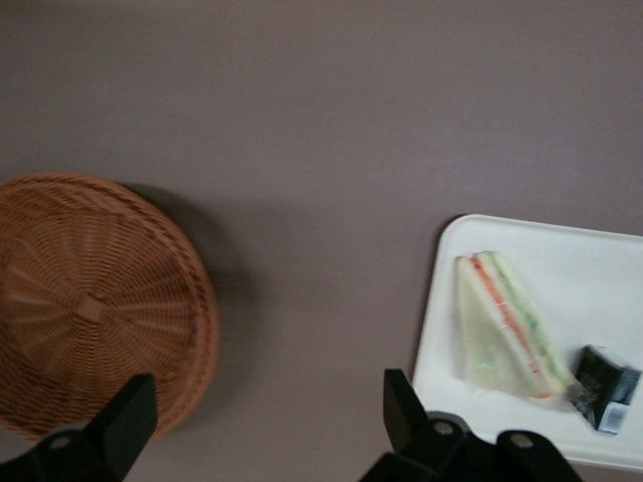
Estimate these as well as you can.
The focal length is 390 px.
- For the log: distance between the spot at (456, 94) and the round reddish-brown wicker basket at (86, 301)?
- My estimate is 0.451 m.
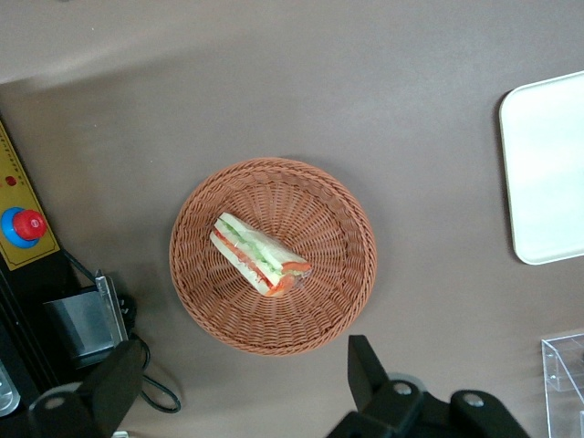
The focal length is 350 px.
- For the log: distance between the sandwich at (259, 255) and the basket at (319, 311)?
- My estimate is 0.161 m.
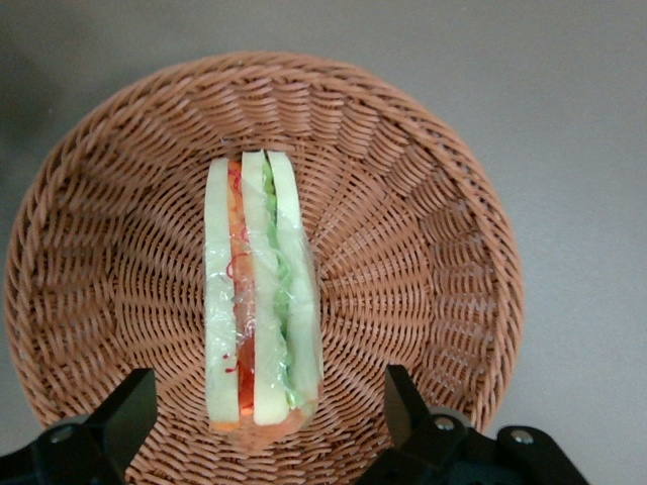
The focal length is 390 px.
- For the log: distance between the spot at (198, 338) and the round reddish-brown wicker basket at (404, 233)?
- My estimate is 0.157 m.
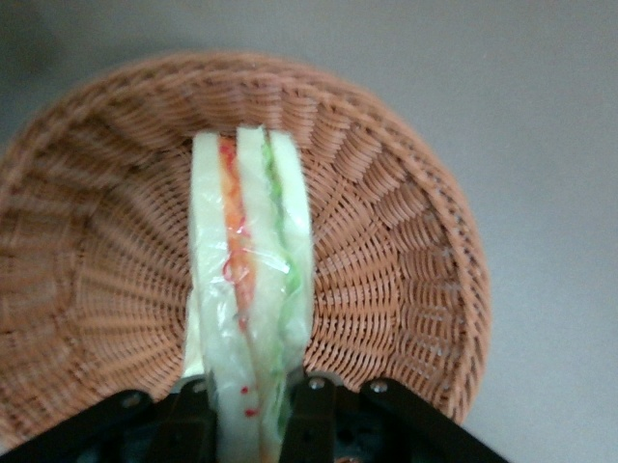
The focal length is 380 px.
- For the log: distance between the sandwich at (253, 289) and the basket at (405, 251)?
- My estimate is 0.139 m.
